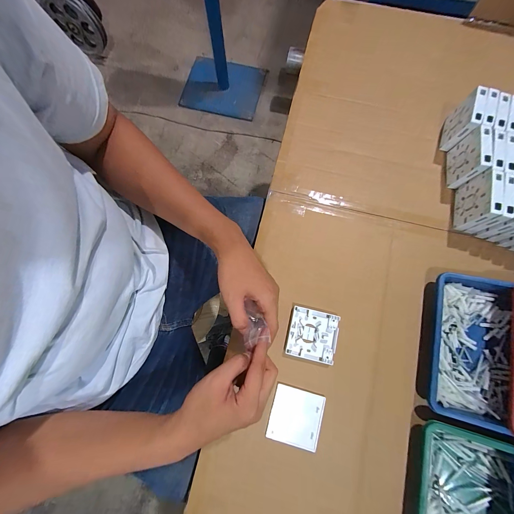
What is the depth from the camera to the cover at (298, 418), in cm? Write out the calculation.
Edge pixels: (303, 389), (289, 445)
Physical span across the view ≈ 9.9 cm
Span in pixels = √((303 − 289)² + (445 − 389)²) = 58 px
Focal length ≈ 250 px
Distance = focal length × physical span ÷ span in pixels = 250 × 9.9 ÷ 58 = 42.7 cm
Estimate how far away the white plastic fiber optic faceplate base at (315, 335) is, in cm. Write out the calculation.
Edge pixels: (287, 329), (337, 341)
Physical span across the view ≈ 9.4 cm
Span in pixels = √((337 − 287)² + (341 − 329)²) = 51 px
Distance = focal length × physical span ÷ span in pixels = 250 × 9.4 ÷ 51 = 46.1 cm
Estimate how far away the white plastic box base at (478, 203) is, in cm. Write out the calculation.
Edge pixels: (478, 174), (478, 230)
Physical span across the view ≈ 10.8 cm
Span in pixels = 230 − 174 = 56 px
Distance = focal length × physical span ÷ span in pixels = 250 × 10.8 ÷ 56 = 48.2 cm
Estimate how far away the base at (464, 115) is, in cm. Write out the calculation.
Edge pixels: (488, 95), (438, 144)
Physical span across the view ≈ 14.5 cm
Span in pixels = √((488 − 438)² + (144 − 95)²) = 70 px
Distance = focal length × physical span ÷ span in pixels = 250 × 14.5 ÷ 70 = 51.8 cm
